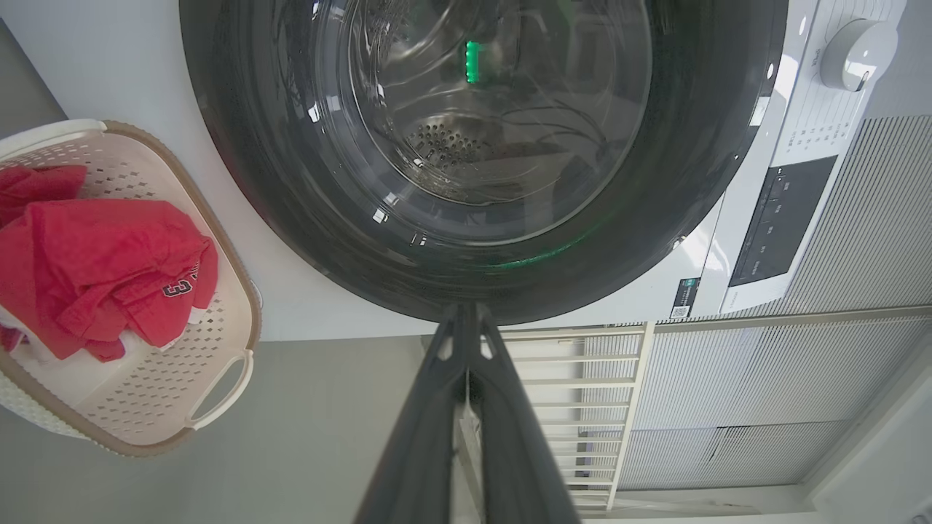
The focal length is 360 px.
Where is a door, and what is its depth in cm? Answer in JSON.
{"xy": [291, 182], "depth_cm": 33.4}
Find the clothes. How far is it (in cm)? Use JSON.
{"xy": [95, 255], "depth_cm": 29.2}
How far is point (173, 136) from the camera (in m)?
0.355
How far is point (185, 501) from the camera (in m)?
0.481
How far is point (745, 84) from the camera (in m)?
0.257
